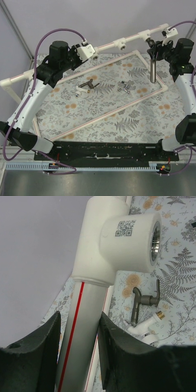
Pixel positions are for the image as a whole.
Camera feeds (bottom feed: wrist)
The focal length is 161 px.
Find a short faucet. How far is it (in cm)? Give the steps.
Pixel: (145, 303)
Edges: (134, 301), (158, 302)
Apparent span = sqrt((158 - 134)^2 + (302 - 301)^2) = 24 px
True span: about 6.6 cm
Depth = focal length * true span / apparent span = 161 * 6.6 / 24 = 44.3 cm
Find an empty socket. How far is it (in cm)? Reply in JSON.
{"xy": [134, 237], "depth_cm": 9.2}
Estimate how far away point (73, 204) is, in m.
0.506
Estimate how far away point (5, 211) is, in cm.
40.5
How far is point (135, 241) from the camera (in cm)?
9.2
